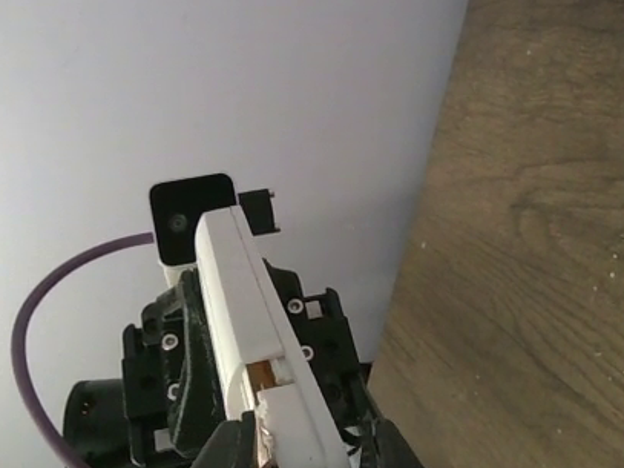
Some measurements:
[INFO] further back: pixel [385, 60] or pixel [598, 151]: pixel [385, 60]
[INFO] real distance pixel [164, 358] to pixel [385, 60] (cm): 56.4
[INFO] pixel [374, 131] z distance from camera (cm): 74.3
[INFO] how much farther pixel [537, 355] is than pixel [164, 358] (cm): 19.1
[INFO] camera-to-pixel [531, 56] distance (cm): 51.4
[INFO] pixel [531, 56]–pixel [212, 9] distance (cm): 35.5
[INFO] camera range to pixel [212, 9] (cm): 67.3
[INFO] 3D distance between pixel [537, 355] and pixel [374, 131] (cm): 38.6
